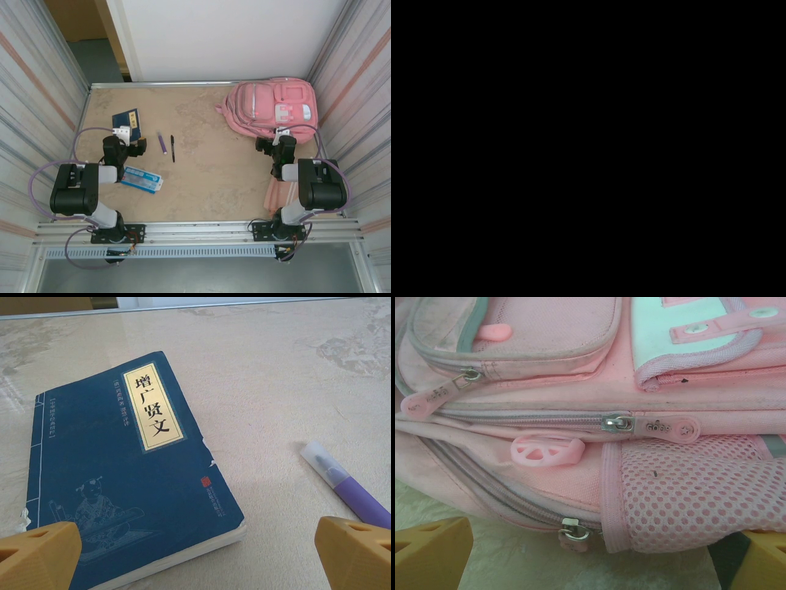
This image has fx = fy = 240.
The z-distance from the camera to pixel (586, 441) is 0.127 m.
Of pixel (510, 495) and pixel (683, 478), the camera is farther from pixel (510, 495).
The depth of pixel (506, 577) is 0.128 m.
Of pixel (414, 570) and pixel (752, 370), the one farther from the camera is pixel (752, 370).
